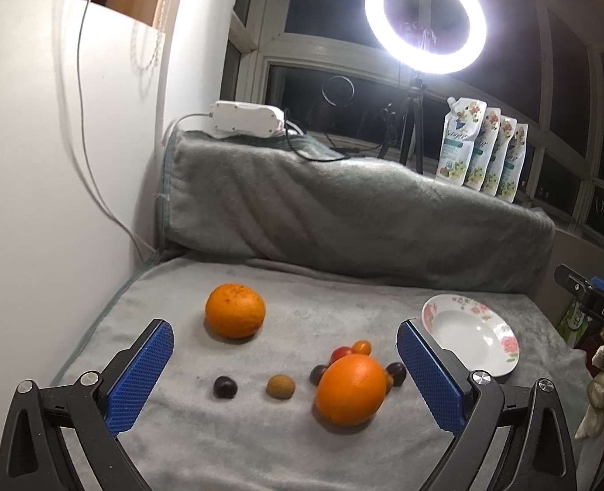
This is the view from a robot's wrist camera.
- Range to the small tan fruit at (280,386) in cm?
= 23.6
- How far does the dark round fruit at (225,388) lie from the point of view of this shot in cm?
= 22.3
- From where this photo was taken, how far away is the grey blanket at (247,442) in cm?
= 18.5
